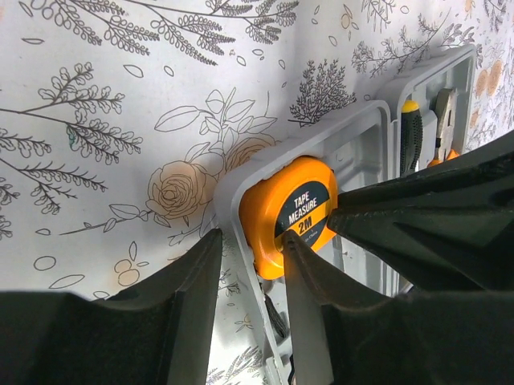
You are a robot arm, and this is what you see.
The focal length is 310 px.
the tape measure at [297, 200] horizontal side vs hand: right
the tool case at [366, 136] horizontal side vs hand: right
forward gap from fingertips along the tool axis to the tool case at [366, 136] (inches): 2.8
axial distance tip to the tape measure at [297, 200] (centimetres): 1.1
